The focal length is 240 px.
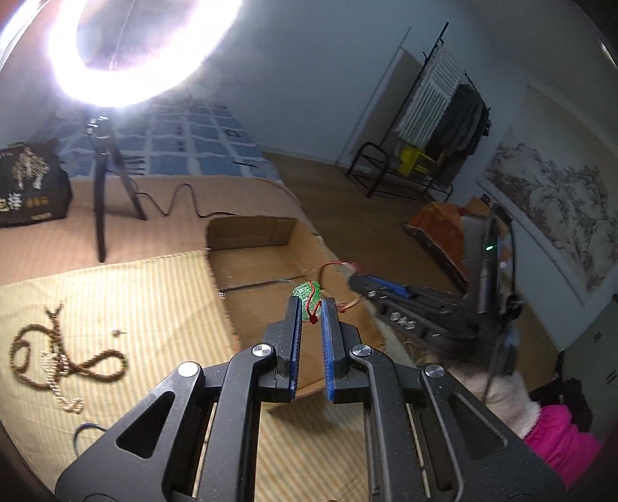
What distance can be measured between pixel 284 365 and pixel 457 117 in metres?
2.38

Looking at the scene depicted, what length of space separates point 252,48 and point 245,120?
20.87 inches

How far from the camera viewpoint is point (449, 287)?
1321 millimetres

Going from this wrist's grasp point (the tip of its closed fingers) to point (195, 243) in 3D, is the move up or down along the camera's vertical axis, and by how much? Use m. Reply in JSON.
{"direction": "up", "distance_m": 0.036}

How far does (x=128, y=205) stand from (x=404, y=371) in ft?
1.60

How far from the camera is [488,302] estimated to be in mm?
120

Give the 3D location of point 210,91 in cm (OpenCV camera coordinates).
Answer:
(-63.0, -96.5, 119.6)

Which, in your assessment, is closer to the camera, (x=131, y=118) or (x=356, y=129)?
(x=131, y=118)

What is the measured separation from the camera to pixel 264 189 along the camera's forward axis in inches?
22.98

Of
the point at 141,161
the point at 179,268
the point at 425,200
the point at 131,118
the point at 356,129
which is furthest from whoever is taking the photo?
the point at 425,200

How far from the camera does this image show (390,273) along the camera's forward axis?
1177mm

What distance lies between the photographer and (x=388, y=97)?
1.81 m

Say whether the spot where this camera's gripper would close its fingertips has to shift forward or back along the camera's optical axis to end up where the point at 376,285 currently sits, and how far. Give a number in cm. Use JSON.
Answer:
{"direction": "forward", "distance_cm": 9.0}

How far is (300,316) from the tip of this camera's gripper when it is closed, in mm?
26

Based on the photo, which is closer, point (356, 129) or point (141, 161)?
point (141, 161)

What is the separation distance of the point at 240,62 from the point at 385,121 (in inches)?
57.63

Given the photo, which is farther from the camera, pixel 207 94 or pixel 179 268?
pixel 207 94

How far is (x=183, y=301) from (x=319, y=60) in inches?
69.97

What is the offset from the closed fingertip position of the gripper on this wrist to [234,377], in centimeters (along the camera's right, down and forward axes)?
(-2.3, 0.7, -6.7)

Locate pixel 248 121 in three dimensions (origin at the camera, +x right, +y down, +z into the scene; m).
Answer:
(-0.433, -0.866, 1.490)

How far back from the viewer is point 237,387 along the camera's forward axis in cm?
5.9

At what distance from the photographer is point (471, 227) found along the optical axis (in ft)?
0.45

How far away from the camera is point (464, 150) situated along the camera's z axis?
187.8cm

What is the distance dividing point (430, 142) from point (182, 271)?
2.48 metres

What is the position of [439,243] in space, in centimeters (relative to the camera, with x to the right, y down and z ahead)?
(87.8, -0.4, 144.6)

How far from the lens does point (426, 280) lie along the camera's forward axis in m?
1.26

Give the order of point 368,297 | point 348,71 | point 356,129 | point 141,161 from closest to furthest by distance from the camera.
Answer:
point 368,297
point 141,161
point 348,71
point 356,129
